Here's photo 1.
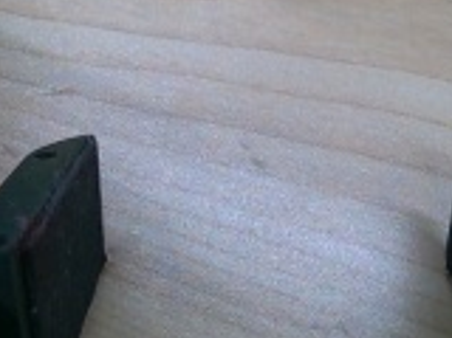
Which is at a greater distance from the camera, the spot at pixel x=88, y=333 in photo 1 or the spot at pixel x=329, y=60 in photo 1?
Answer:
spot at pixel x=329, y=60 in photo 1
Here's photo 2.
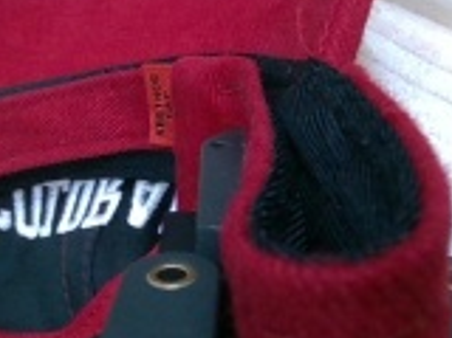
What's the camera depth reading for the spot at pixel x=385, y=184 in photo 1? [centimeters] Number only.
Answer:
11.5
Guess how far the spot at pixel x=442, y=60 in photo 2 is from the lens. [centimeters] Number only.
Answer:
17.2
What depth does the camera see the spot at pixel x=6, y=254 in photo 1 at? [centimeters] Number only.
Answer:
6.4
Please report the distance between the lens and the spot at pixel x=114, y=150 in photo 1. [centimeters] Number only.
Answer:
11.9
